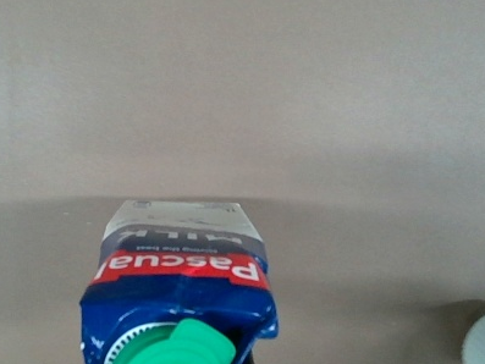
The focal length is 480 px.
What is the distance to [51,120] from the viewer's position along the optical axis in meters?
0.355

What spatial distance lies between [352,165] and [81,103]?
21.9 centimetres

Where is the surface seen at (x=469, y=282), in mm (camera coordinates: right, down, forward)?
(193, 86, 413)

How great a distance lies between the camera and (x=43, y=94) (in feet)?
1.157

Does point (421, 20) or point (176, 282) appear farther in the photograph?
point (421, 20)

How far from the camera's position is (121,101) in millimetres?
361

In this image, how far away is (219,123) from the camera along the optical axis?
0.372 metres

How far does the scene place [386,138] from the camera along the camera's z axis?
39.1cm

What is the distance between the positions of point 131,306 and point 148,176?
0.259 meters

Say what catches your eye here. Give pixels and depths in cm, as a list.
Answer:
- carton (180, 264): 13.7 cm

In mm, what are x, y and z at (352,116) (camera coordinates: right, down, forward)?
(86, -51, 386)

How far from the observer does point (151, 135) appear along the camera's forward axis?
0.366 metres

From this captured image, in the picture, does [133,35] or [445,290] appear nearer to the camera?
[133,35]

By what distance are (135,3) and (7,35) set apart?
0.099 m

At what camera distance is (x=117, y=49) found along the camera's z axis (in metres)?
0.358

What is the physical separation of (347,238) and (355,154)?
2.71 inches

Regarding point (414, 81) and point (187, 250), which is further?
point (414, 81)

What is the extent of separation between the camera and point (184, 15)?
36.2cm
